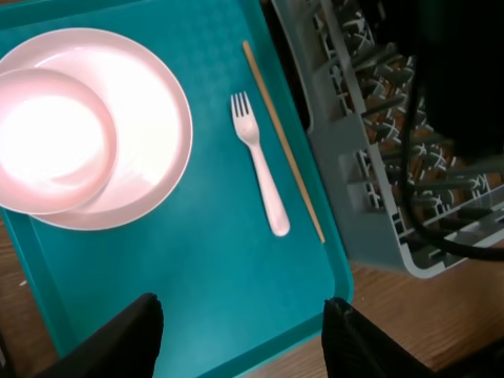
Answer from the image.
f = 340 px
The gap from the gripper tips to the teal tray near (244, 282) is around 28 cm.
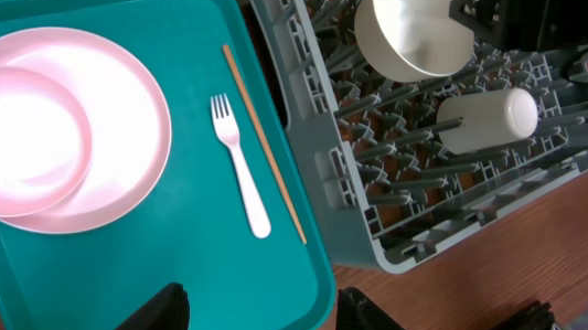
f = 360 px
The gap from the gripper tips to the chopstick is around 35 cm.
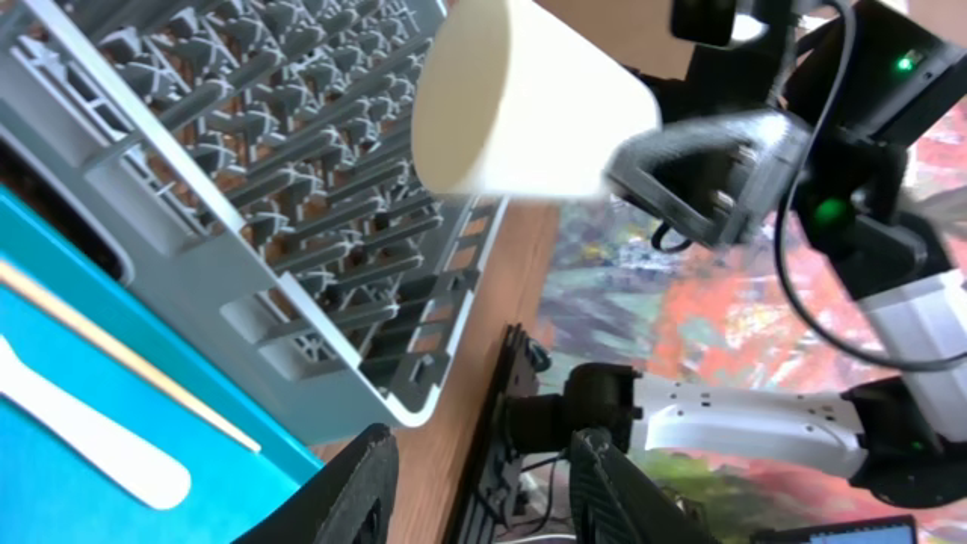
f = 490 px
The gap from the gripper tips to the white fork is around 24 cm.
